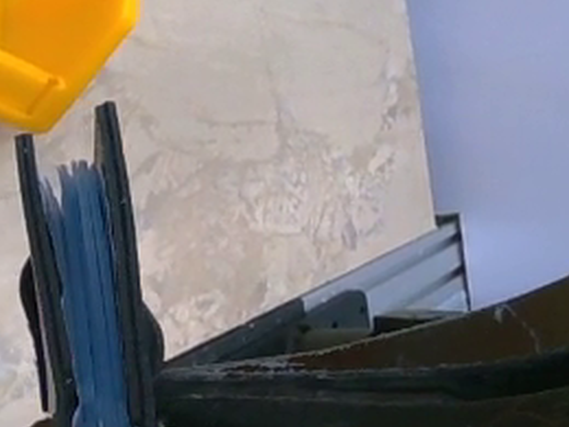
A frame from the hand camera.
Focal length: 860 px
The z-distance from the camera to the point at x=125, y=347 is 122 millimetres.
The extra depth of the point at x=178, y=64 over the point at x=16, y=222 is 112 millimetres.
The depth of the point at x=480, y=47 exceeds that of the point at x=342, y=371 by 611 millimetres.
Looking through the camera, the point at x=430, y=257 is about 759 millimetres away.
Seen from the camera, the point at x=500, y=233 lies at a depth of 784 millimetres.
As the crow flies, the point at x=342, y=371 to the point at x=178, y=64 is 374 millimetres.
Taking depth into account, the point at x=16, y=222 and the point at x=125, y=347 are 284 millimetres apart.
